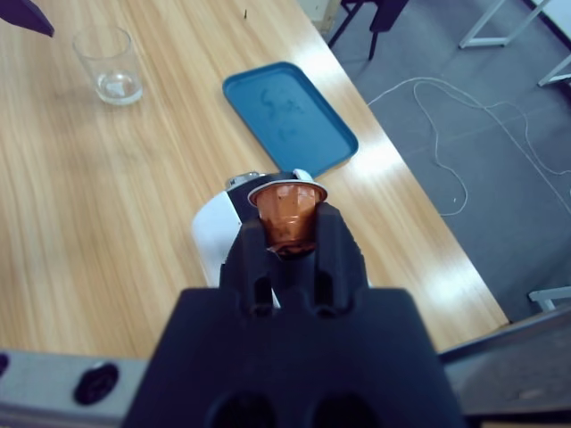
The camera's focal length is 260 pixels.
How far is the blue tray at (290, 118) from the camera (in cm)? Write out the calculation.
Physical size ≈ 23.9 cm
Opposite edges: (254, 69), (329, 168)
Size in pixels = sqrt((329 - 254)^2 + (168 - 69)^2) = 124 px
Distance from the camera = focal length * physical size / size in pixels = 260 * 23.9 / 124 = 50.1 cm
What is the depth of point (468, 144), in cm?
178.7
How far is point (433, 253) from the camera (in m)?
0.458
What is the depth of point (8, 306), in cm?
28.3
